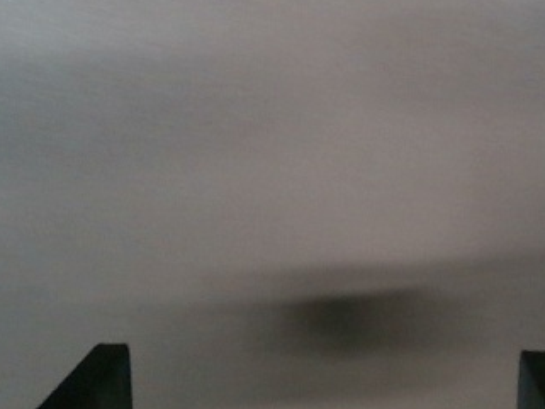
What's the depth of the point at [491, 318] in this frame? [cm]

The depth is 19.6 cm.

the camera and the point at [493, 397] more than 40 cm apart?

No.

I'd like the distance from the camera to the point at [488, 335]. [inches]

About 7.8 in from the camera.

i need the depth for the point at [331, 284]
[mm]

Approximately 199 mm.

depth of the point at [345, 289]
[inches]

Roughly 7.8 in.

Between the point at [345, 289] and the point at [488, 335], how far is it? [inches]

Looks like 1.8 in.

